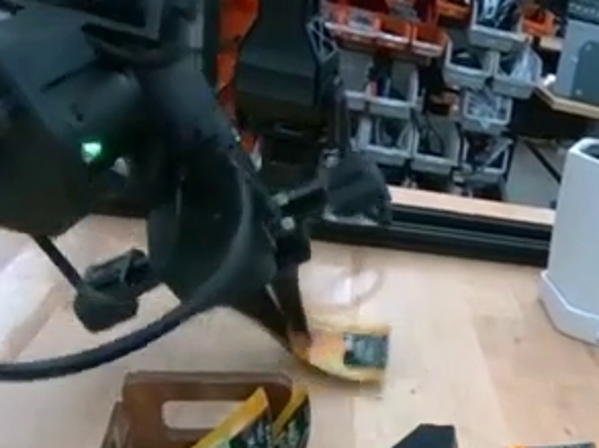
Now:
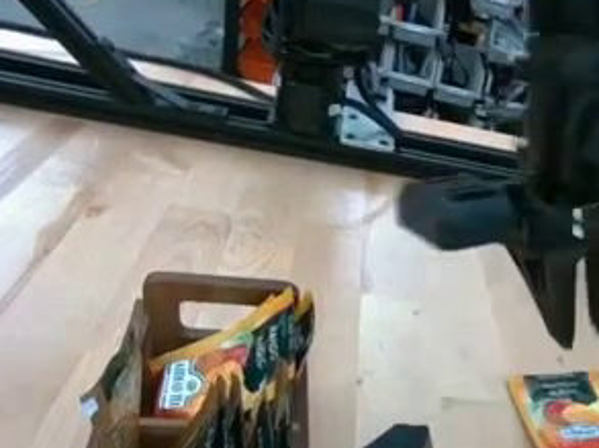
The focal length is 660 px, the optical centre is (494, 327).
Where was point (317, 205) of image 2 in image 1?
[304, 287]
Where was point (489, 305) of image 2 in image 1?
[487, 378]
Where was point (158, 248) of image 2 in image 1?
hidden
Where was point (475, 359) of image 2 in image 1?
[477, 437]
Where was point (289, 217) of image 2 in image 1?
hidden
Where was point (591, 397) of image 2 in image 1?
out of view
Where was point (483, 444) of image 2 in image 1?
out of view
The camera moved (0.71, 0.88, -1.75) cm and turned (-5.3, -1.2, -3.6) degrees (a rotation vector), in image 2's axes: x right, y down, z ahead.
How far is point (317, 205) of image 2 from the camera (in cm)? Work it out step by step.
Match in image 1: (304, 287)
Lens distortion: small
With the camera's turn undone = (304, 287) rotated by (5.3, 1.2, 3.6) degrees = (322, 214)
Shift in y = 214 - 205 = 9 px, too small to triangulate
Depth by eye ≈ 53.4 cm
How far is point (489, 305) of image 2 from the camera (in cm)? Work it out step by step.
Match in image 1: (487, 378)
Lens distortion: small
With the camera's turn undone = (487, 378) rotated by (5.3, 1.2, 3.6) degrees = (500, 317)
Shift in y = 317 - 305 = 12 px
Pixels from centre = 317 - 327 = -10 px
Depth = (focal length · move down - pixels from centre · move ahead) / shift = (660 · 0.88 - (-10) · (-1.75)) / 12 = (580.8 - 17.5) / 12 = 563.3 / 12 = 46.9 cm
